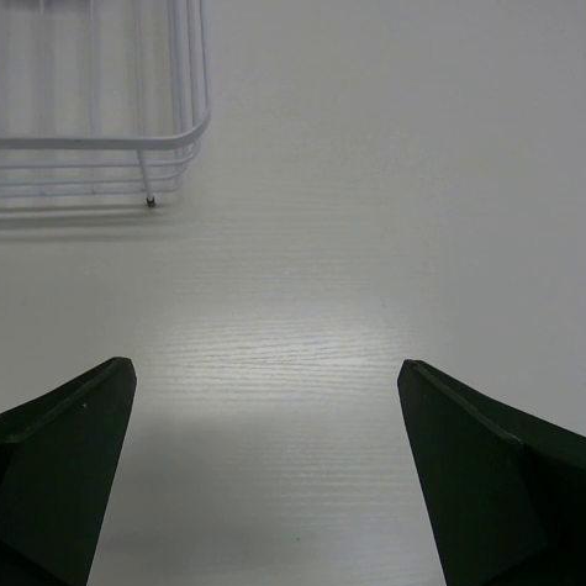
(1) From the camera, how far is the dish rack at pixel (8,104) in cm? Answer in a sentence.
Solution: The camera is 32.2 centimetres from the dish rack at pixel (8,104).
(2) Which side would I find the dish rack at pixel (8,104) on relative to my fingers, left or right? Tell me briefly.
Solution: left
